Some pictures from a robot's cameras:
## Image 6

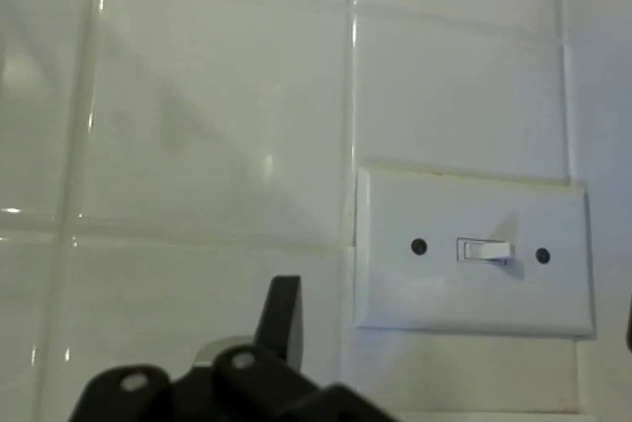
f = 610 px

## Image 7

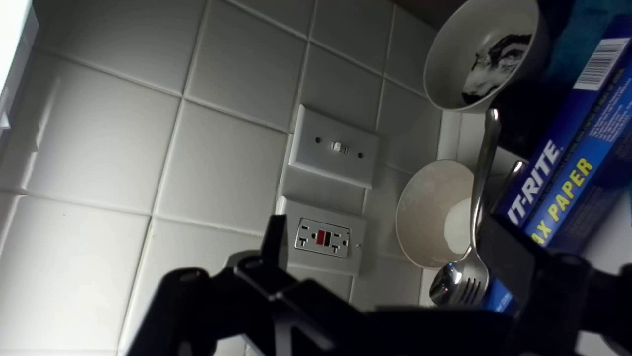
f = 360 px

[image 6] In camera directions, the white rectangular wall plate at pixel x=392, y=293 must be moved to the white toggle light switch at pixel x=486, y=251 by 4.3 cm to the right, 1.7 cm up and 1.2 cm forward.
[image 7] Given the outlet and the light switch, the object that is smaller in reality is the outlet.
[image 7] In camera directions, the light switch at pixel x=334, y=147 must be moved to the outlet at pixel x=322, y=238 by 1.5 cm to the left, 10.0 cm down and 1.2 cm back.
